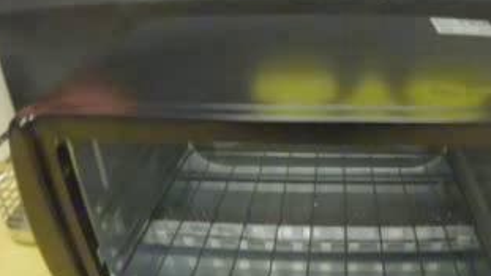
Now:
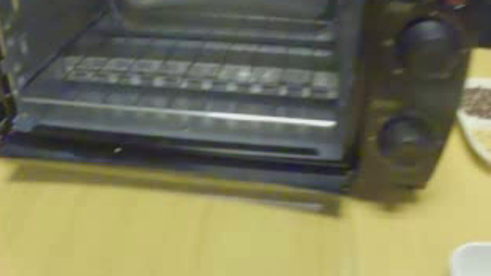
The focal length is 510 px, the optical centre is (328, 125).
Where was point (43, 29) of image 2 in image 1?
[134, 198]
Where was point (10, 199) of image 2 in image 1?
out of view
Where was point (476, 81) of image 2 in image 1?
out of view
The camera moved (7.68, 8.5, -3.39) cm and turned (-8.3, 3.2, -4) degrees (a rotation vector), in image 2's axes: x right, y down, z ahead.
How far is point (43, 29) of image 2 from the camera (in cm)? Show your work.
In image 1: (134, 198)
Lens distortion: too large to triangulate
Depth by eye: about 35.9 cm
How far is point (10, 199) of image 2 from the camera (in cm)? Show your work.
In image 1: out of view, so can't triangulate
Depth by eye: about 31.3 cm
